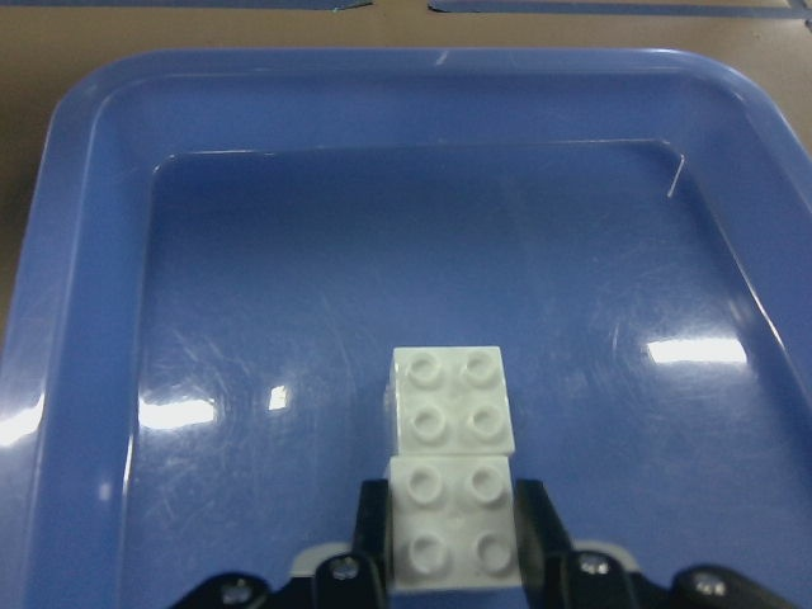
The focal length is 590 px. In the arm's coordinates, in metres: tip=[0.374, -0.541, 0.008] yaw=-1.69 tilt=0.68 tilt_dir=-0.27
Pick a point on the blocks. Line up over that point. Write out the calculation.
Blocks: at (453, 438)
Where the gripper would land: (453, 521)
Error right in the image ≈ -0.001 m
Error up in the image ≈ 0.019 m
Image right, in the arm's axes = (cos(yaw), sin(yaw)) = (cos(-1.69), sin(-1.69)) = (-0.119, -0.993)
Image up, in the arm's axes = (-sin(yaw), cos(yaw)) = (0.993, -0.119)
Move = error right · image right + error up · image up = -0.001 · (-0.119, -0.993) + 0.019 · (0.993, -0.119) = (0.019, -0.001) m
Goal = tip + move = (0.374, -0.541) + (0.019, -0.001) = (0.393, -0.542) m
Distance to move = √(0.019² + (-0.001)²) = 0.019 m
Lined up before moving (within 0.02 m)? 0.019 < 0.02, so yes
